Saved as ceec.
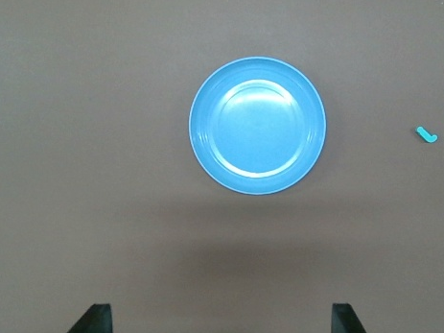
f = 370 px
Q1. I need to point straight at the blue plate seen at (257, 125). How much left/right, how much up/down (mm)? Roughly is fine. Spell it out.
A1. Twenty-six millimetres to the right, then ninety-six millimetres up.

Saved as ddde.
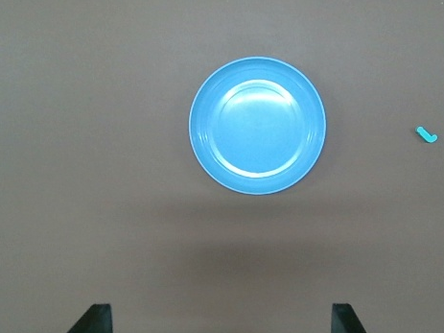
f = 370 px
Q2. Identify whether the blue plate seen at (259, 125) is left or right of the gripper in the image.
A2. Right.

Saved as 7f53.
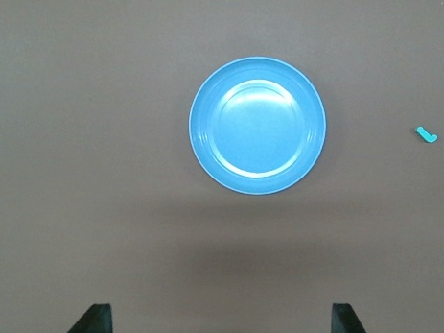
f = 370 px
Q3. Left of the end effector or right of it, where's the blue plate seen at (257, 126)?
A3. Right.

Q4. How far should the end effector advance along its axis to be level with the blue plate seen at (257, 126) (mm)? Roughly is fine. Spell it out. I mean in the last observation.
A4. Three hundred ninety-nine millimetres.

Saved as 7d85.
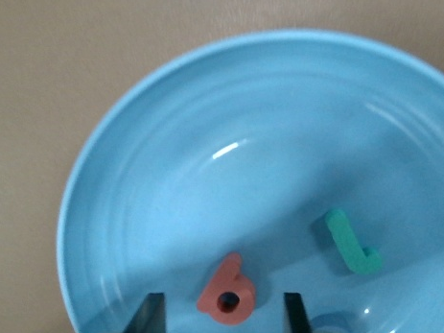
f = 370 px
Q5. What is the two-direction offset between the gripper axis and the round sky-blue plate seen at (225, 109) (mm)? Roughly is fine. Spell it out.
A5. One millimetre to the right, then eighty-eight millimetres up.

